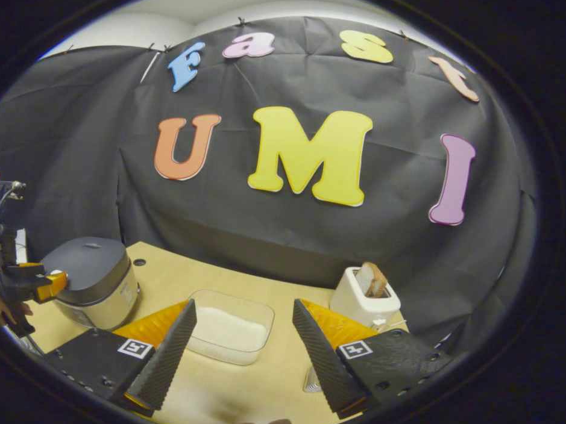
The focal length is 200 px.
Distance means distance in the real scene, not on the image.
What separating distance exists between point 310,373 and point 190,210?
721mm

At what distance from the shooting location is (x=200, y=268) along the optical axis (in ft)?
2.251

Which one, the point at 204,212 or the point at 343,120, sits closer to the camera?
the point at 343,120

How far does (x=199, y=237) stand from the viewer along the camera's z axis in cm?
72.2

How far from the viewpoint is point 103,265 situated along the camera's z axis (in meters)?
0.276

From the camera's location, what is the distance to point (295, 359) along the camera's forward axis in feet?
1.076

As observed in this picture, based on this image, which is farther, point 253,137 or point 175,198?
point 175,198

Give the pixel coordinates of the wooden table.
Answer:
[222, 394]

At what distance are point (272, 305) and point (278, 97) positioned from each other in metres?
0.745

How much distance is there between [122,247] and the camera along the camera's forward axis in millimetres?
367

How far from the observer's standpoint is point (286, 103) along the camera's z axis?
55.1 cm

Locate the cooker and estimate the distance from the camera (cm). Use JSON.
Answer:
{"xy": [93, 283], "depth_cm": 21.2}

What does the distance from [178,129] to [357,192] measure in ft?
2.398

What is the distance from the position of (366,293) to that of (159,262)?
0.741 meters

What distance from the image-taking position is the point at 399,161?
1.565 feet

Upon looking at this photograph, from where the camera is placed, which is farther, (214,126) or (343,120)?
(214,126)

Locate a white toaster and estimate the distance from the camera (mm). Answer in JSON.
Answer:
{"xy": [364, 302], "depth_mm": 372}

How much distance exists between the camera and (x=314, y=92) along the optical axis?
52.1cm

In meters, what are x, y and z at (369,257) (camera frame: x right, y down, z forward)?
(0.270, 0.145, 0.550)

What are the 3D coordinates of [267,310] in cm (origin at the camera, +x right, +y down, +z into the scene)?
(-3.0, 30.0, 47.7)
